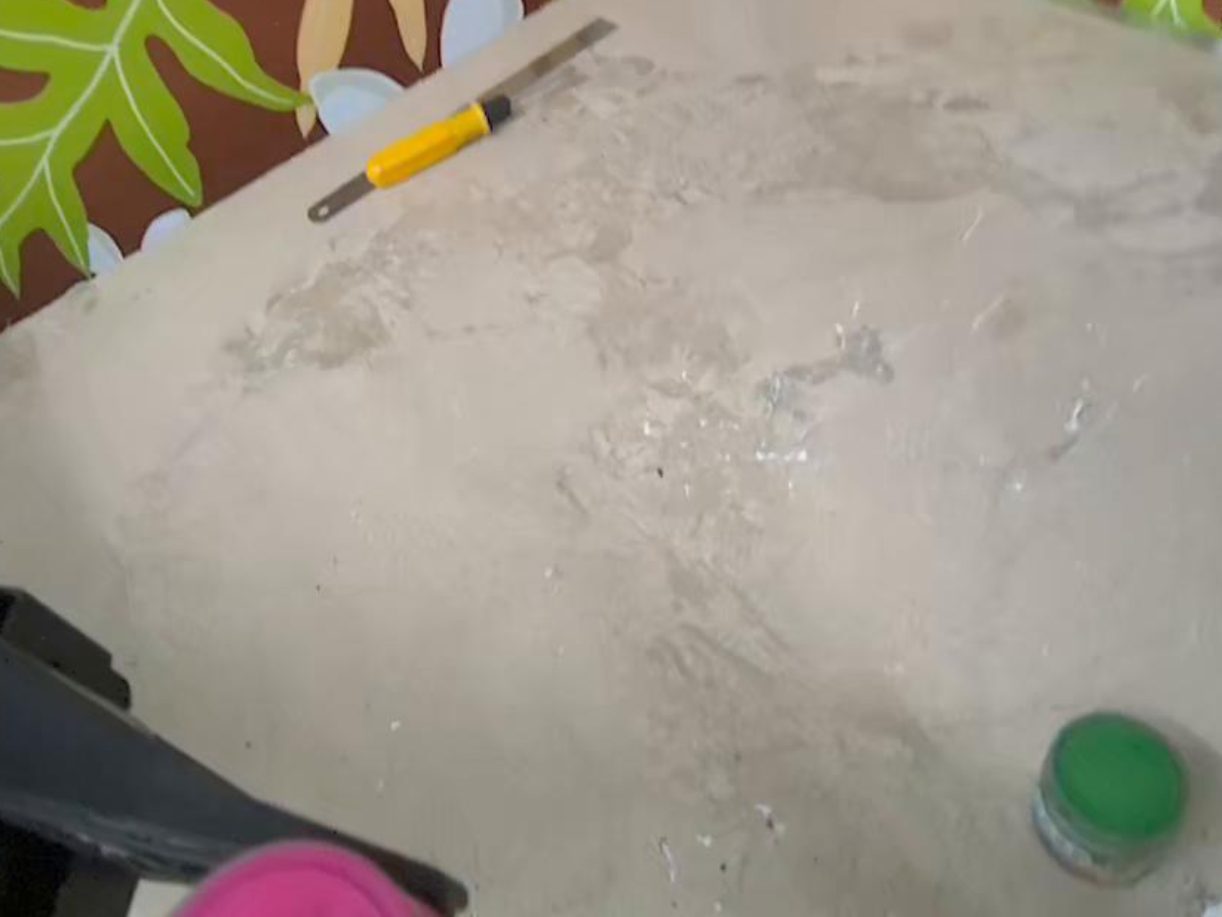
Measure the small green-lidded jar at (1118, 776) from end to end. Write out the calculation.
Real span: about 4.2 cm
Edges: (1085, 878), (1137, 722)
Span in pixels = sqrt((1137 - 1085)^2 + (878 - 722)^2) = 164 px
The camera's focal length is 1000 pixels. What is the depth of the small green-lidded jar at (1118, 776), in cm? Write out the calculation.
Depth = focal length * real span / span in pixels = 1000 * 4.2 / 164 = 25.6 cm
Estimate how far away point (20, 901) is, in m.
0.163
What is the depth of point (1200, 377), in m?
0.372
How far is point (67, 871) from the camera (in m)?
0.170
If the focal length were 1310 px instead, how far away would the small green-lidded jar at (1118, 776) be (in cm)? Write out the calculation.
Depth = focal length * real span / span in pixels = 1310 * 4.2 / 164 = 33.5 cm
